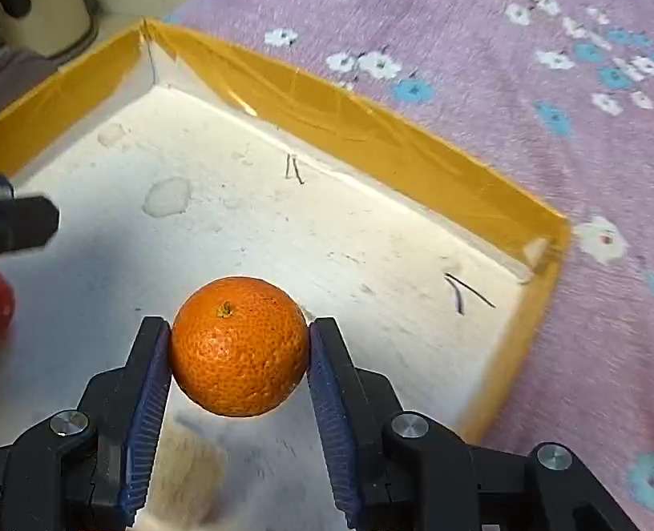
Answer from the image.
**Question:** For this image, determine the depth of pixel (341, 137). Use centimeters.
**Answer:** 20.7 cm

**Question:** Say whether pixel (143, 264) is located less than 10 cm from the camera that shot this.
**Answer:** no

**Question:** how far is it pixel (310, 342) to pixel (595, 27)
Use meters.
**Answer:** 0.337 m

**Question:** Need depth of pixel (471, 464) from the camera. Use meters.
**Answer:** 0.075 m

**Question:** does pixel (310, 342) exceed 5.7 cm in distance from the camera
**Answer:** yes

